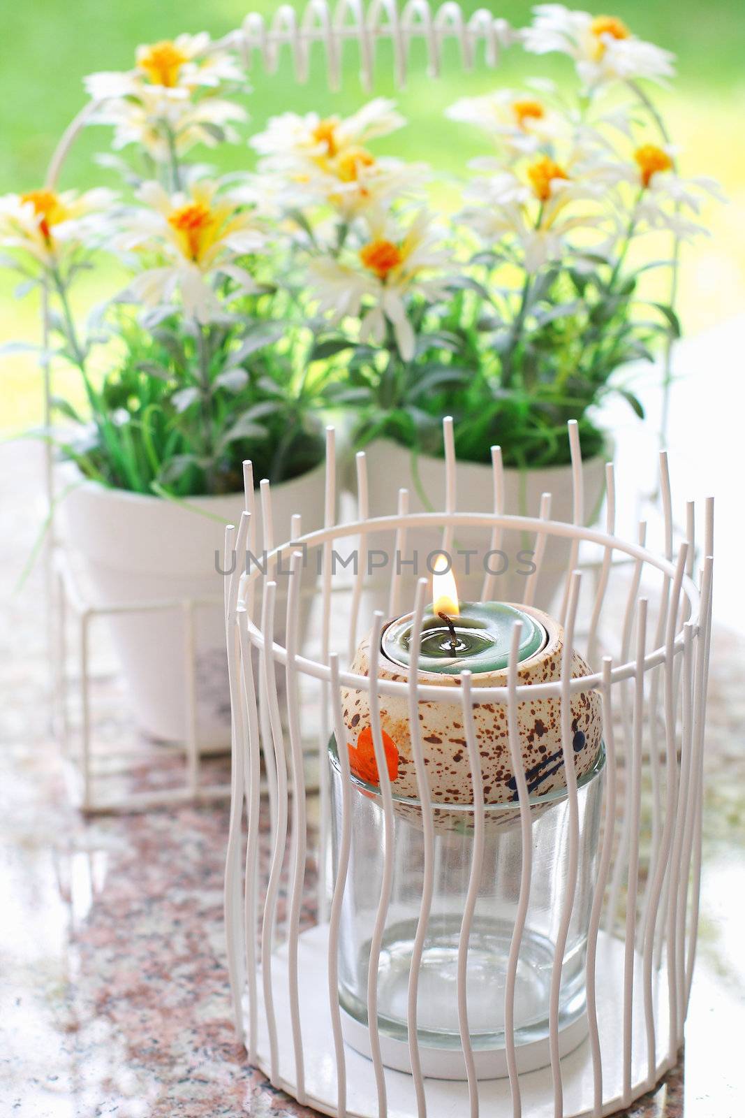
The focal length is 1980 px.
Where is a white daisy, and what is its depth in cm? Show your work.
Position in the image: (170, 98)
Edges: (91, 117), (244, 82)
Size in the image = √((244 − 91)² + (117 − 82)²) = 157 px
Real size ≈ 5.5 cm
Distance from the camera = focal length × real size / size in the image = 1980 × 5.5 / 157 = 69.4 cm
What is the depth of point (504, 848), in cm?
55.4
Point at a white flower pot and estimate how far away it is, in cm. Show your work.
Position in the image: (171, 573)
Edges: (169, 501), (180, 741)
Size in the image = √((180 − 169)² + (741 − 501)²) = 240 px
Real size ≈ 8.6 cm
Distance from the camera = focal length × real size / size in the image = 1980 × 8.6 / 240 = 71.0 cm
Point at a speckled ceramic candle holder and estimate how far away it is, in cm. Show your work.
Position in the image: (485, 729)
Edges: (348, 752), (601, 718)
Size in the image = √((601 − 348)² + (752 − 718)²) = 255 px
Real size ≈ 6.8 cm
Distance from the camera = focal length × real size / size in the image = 1980 × 6.8 / 255 = 52.8 cm
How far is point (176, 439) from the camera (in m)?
0.712
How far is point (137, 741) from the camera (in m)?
0.749
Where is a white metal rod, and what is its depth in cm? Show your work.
Position in the image: (299, 824)
Edges: (295, 551), (299, 1101)
Size in the image = √((299 − 295)² + (1101 − 551)²) = 550 px
Real size ≈ 14.9 cm
Distance from the camera = focal length × real size / size in the image = 1980 × 14.9 / 550 = 53.6 cm
